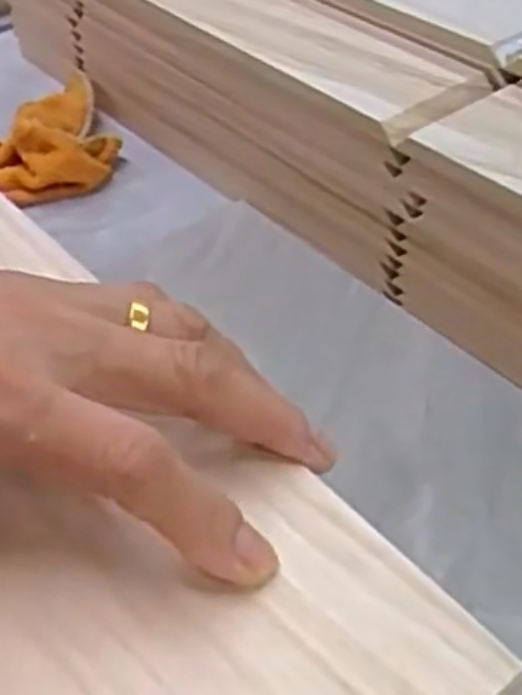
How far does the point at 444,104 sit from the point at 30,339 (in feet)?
0.653

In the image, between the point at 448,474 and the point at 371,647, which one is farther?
the point at 448,474

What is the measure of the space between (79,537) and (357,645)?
0.080 m

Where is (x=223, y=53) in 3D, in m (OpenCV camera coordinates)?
(-0.017, -0.135, 0.427)

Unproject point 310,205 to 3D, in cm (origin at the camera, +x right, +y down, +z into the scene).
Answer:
(2.3, -6.6, 43.2)

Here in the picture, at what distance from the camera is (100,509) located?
26.0cm

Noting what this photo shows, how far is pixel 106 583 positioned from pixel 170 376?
54 mm

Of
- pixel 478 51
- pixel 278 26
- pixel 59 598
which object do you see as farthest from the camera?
pixel 278 26

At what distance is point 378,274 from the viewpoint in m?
0.410

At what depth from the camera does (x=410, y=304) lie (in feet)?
1.329

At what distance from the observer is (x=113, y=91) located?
0.558 meters

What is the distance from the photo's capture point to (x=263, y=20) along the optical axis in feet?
1.424

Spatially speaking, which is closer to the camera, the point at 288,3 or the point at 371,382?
the point at 371,382

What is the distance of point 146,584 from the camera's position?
9.61 inches

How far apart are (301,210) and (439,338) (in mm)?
98

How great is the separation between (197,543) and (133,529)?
3.2 centimetres

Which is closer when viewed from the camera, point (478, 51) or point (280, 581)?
point (280, 581)

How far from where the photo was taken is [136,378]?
24.7cm

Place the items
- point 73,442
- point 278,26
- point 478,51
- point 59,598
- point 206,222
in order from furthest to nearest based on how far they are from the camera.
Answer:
point 206,222 → point 278,26 → point 478,51 → point 59,598 → point 73,442

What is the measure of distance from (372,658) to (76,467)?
0.081m

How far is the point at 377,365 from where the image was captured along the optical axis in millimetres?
383

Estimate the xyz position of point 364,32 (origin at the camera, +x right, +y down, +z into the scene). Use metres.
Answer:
(0.046, -0.141, 0.411)

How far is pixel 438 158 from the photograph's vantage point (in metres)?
0.337
